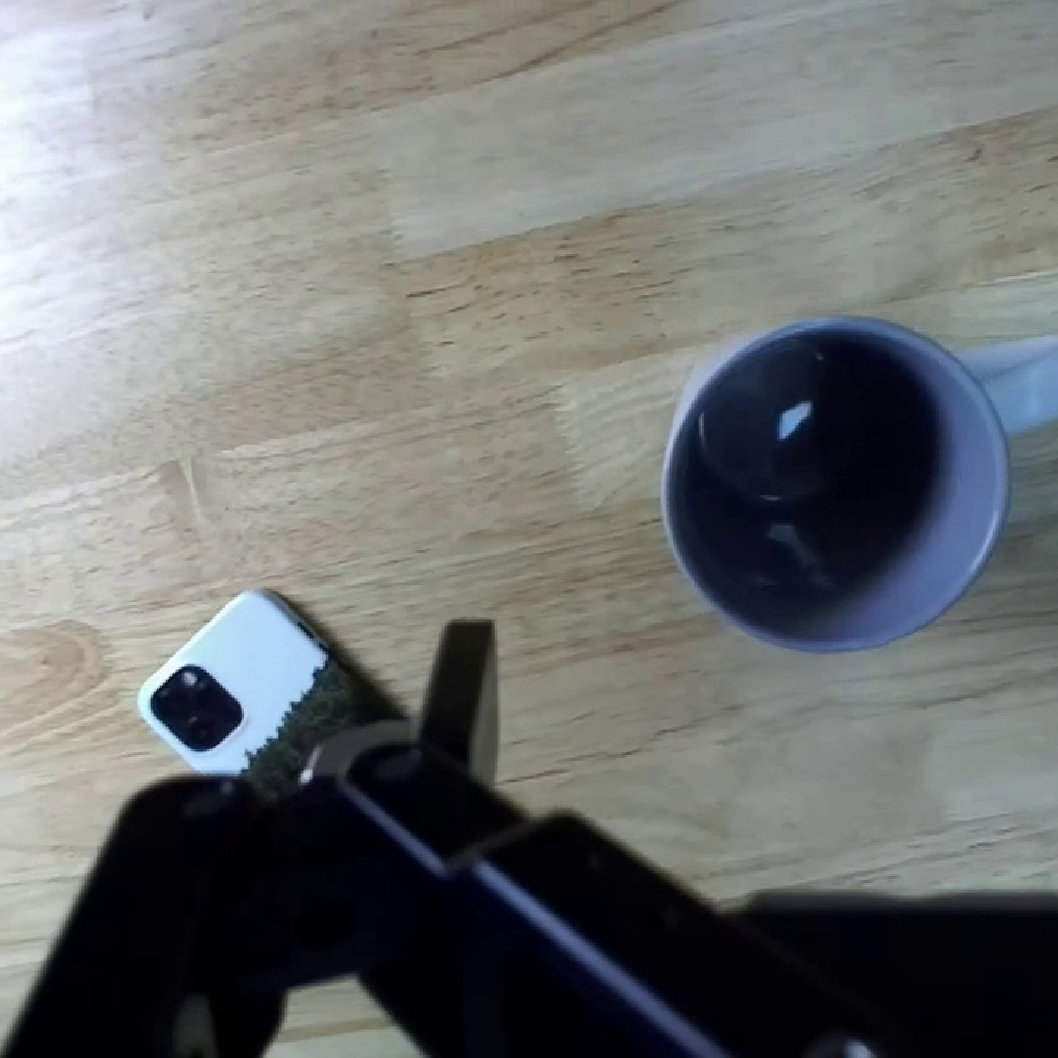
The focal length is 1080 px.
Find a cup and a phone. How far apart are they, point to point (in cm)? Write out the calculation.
Cup: pixel (835, 465), depth ≈ 38.0 cm
Phone: pixel (234, 681), depth ≈ 41.5 cm
Offset in the image plane ≈ 23.7 cm
Depth offset = 41.5 − 38.0 = 3.5 cm
Total distance = √(offset in the image plane² + depth offset²) = √(23.7² + 3.5²) = 24.0 cm
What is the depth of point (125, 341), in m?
0.394
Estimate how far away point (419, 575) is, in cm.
40.9
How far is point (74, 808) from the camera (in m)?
0.443
